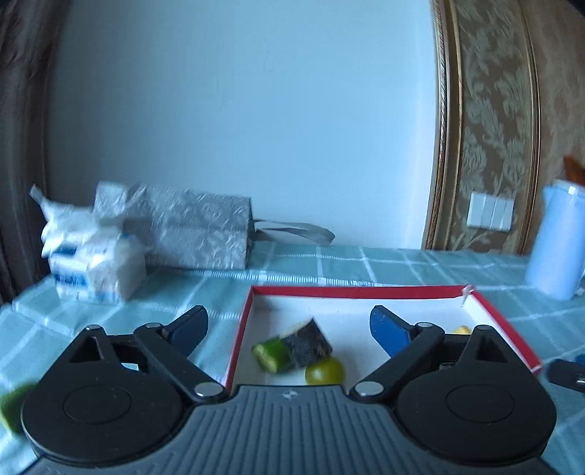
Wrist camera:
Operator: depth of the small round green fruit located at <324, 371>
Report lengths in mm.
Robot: 206 mm
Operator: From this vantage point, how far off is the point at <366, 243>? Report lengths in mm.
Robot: 742 mm
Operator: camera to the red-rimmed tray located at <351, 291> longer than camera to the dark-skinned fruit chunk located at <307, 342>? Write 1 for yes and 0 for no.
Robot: 1
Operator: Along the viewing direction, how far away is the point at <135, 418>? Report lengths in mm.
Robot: 45 mm
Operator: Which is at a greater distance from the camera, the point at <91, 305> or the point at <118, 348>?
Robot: the point at <91, 305>
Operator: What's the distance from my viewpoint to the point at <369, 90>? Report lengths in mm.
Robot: 606 mm
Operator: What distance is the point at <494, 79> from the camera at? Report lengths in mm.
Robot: 493 mm
